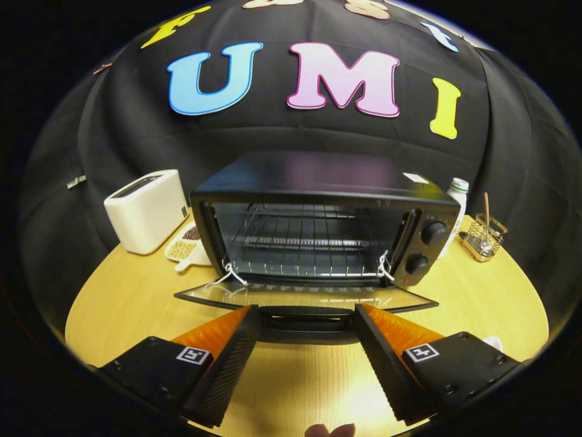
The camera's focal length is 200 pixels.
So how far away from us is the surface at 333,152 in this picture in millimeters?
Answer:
~586 mm
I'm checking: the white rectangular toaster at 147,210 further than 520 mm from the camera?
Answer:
Nope
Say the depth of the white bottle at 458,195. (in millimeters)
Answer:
~279 mm
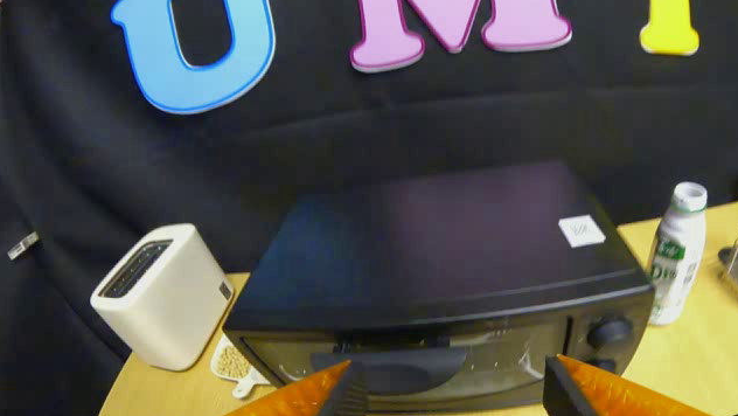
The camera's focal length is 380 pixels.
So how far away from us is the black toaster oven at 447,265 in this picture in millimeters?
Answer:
~270 mm
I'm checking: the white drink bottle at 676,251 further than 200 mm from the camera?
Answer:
Yep
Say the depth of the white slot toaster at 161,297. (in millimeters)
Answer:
~435 mm
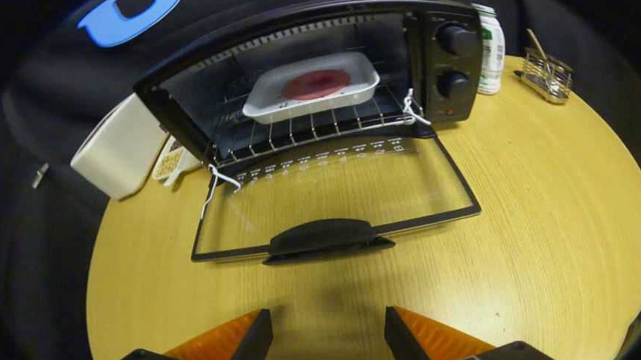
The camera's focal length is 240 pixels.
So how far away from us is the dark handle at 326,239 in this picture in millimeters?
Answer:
~194 mm
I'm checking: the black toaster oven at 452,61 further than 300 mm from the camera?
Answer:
Nope
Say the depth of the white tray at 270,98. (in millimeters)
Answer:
~265 mm
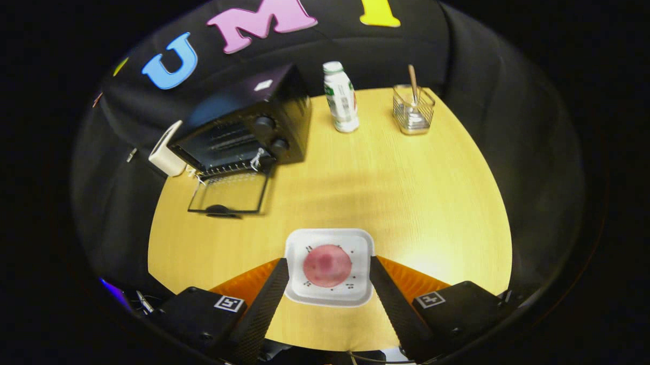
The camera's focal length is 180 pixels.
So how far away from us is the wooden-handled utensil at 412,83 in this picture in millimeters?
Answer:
~305 mm
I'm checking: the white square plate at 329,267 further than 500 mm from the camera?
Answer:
Nope
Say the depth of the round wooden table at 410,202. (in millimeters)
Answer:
~290 mm
